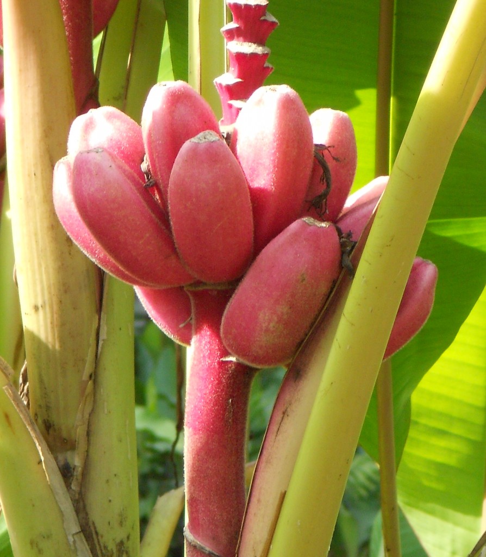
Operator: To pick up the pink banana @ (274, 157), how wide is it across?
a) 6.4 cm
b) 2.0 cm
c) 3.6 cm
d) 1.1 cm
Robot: c)
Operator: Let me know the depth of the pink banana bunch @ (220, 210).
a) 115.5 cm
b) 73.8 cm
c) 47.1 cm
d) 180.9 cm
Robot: c)
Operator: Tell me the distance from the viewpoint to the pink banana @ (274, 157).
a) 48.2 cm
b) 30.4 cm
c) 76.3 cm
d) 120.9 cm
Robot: a)
